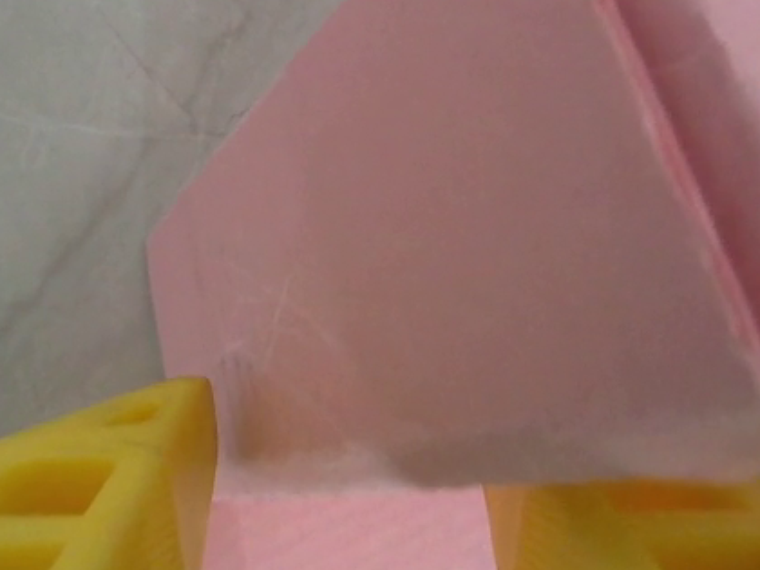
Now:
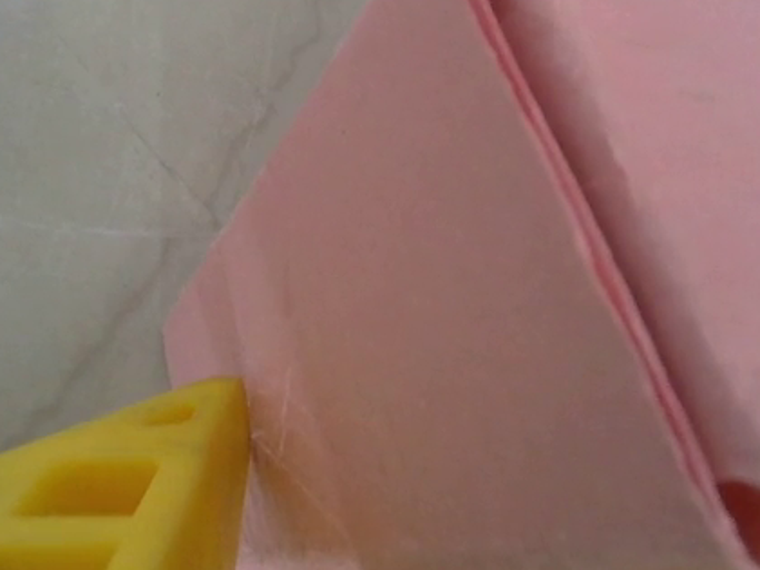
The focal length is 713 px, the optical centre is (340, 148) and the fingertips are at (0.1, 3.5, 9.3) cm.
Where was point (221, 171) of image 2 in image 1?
[199, 74]
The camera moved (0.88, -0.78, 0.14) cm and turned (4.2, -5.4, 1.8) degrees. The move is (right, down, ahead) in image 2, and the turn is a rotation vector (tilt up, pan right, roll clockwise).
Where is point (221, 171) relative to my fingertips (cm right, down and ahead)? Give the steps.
In image 1: (199, 74)
Lens distortion: small
Without the rotation = (199, 74) rotated by (-4.2, 5.4, -1.8) degrees = (267, 131)
Disparity in x = 267 - 221 = 46 px
Pixels from centre = 267 - 340 = -73 px
Depth = (focal length * move right - pixels from centre * move ahead) / disparity = (713 * 0.88 - (-73) * 0.14) / 46 = (627.44 - (-10.22)) / 46 = 637.66 / 46 = 13.9 cm
Right of the camera = (x - centre x) * depth / focal length = (221 - 340) * 13.9 / 713 = -2.3 cm
Down from the camera = (y - centre y) * depth / focal length = (171 - 148) * 13.9 / 713 = 0.4 cm
From the fingertips = (right, down, depth) - fingertips = (-2.3, 0.4, 13.9) - (0.1, 3.5, 9.3) = (-2.4, -3.1, 4.6) cm
Between the fingers? no
